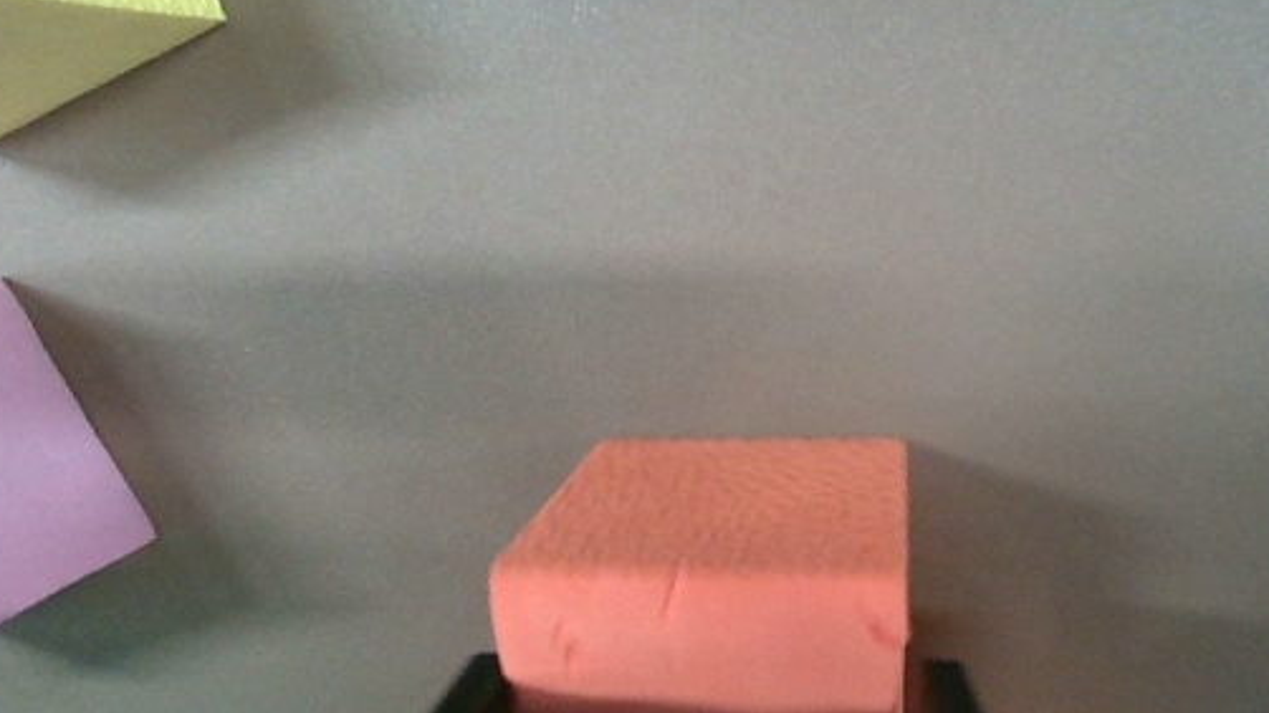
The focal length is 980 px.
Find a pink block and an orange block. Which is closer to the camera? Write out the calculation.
Pink block: at (49, 504), depth ≈ 19.1 cm
Orange block: at (701, 603), depth ≈ 13.5 cm
Depths: 13.5 < 19.1
Closer to the camera: orange block
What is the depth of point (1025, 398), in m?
0.18
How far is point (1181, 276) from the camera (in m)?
0.17
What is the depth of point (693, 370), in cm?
18.7
